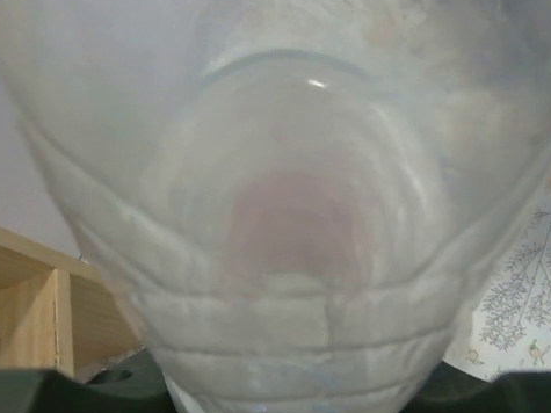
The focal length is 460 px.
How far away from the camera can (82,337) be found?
45.8cm

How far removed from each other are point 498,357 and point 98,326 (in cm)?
37.9

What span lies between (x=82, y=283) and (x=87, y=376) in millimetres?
244

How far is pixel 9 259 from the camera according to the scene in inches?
12.02

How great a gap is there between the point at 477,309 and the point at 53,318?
357 mm

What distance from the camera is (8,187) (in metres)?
0.524

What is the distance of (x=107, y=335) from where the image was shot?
1.552 ft

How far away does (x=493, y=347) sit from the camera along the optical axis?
0.395 metres

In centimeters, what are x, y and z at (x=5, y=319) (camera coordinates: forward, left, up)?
(32.9, 19.5, -8.2)

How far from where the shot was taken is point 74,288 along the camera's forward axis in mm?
361

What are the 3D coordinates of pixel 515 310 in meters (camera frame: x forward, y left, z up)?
(0.401, -0.221, -0.095)

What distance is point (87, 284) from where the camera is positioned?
0.362m

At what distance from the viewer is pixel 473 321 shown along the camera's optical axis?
1.345 ft

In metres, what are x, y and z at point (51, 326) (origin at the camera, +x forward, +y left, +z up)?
(0.313, 0.154, -0.083)

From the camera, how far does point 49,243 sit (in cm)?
58.8

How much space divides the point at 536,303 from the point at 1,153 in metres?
0.564
